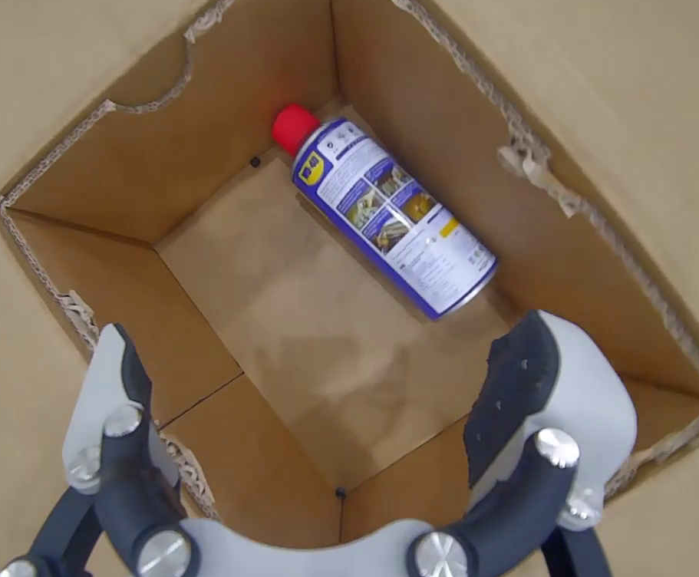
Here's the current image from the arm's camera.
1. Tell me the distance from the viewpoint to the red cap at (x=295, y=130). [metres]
0.28 m
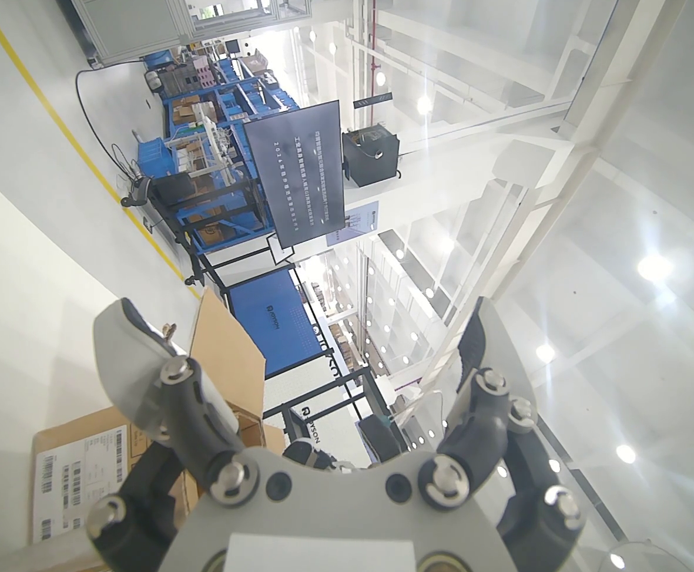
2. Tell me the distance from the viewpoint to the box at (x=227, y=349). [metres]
0.42 m
